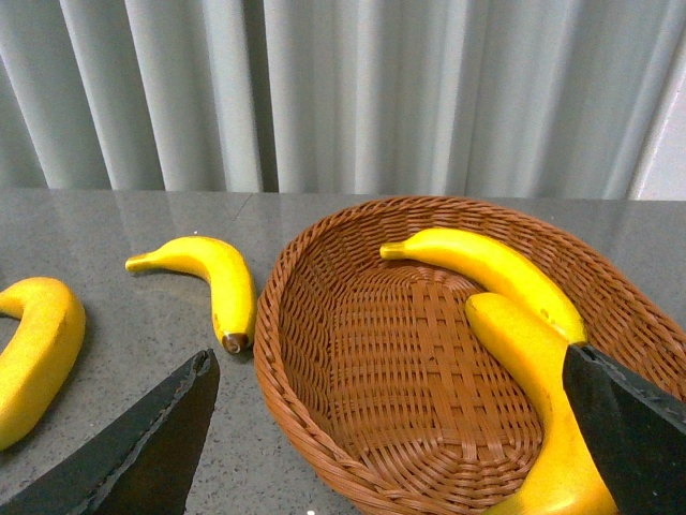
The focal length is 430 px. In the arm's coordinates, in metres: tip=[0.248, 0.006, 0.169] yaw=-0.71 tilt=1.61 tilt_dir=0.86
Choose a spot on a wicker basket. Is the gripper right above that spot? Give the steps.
Wicker basket: at (379, 385)
Spot straight below the gripper: below the image
Error right in the image ≈ 0.013 m
Error up in the image ≈ 0.139 m
Image right, in the arm's axes = (cos(yaw), sin(yaw)) = (cos(-0.71), sin(-0.71)) = (0.758, -0.652)
Image up, in the arm's axes = (-sin(yaw), cos(yaw)) = (0.652, 0.758)
Move = error right * image right + error up * image up = 0.013 * (0.758, -0.652) + 0.139 * (0.652, 0.758) = (0.100, 0.097) m
Target = tip + move = (0.248, 0.006) + (0.100, 0.097) = (0.348, 0.103) m
Length of the move = sqrt(0.100^2 + 0.097^2) = 0.139 m
Lined up (within 0.02 m)? 0.139 >= 0.02, so no
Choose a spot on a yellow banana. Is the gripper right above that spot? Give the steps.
Yellow banana: at (477, 256)
Spot straight below the gripper: below the image
Error right in the image ≈ 0.108 m
Error up in the image ≈ 0.261 m
Image right, in the arm's axes = (cos(yaw), sin(yaw)) = (cos(-0.71), sin(-0.71)) = (0.758, -0.652)
Image up, in the arm's axes = (-sin(yaw), cos(yaw)) = (0.652, 0.758)
Move = error right * image right + error up * image up = 0.108 * (0.758, -0.652) + 0.261 * (0.652, 0.758) = (0.252, 0.127) m
Target = tip + move = (0.248, 0.006) + (0.252, 0.127) = (0.500, 0.133) m
Length of the move = sqrt(0.252^2 + 0.127^2) = 0.282 m
Lined up (within 0.02 m)? 0.282 >= 0.02, so no
